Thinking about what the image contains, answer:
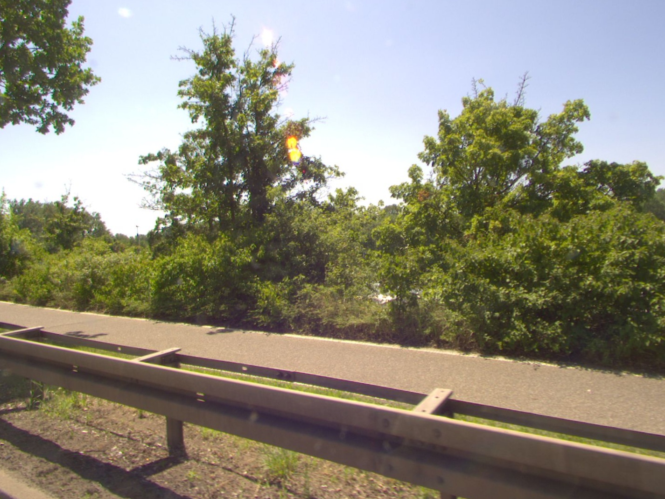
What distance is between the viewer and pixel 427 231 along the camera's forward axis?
8.69 m

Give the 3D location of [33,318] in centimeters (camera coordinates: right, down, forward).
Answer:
(-639, 142, 963)

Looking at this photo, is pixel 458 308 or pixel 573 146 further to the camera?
pixel 573 146

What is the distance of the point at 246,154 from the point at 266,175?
66cm

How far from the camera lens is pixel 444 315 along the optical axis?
6.12 m

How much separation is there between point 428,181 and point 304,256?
9.72 feet

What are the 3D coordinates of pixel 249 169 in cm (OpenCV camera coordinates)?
(-193, -179, 1065)

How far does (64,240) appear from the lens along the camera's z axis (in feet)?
68.8

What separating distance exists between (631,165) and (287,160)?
6.95 metres

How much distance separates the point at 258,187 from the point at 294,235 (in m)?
2.64

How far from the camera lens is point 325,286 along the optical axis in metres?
8.15

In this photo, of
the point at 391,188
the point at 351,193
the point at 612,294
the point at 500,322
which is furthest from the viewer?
the point at 351,193

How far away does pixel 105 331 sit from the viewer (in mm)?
7873

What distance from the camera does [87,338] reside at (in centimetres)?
732

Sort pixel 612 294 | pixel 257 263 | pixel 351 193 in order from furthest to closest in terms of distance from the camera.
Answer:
pixel 351 193
pixel 257 263
pixel 612 294

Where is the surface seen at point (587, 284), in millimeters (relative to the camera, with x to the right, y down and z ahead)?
(3000, 401, 5480)

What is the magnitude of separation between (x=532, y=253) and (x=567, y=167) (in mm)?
4490

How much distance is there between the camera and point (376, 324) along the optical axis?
6313 mm

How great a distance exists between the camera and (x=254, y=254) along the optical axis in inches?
328

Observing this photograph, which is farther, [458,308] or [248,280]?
[248,280]

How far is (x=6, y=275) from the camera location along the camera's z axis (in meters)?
13.9

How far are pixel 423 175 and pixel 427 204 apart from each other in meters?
0.83
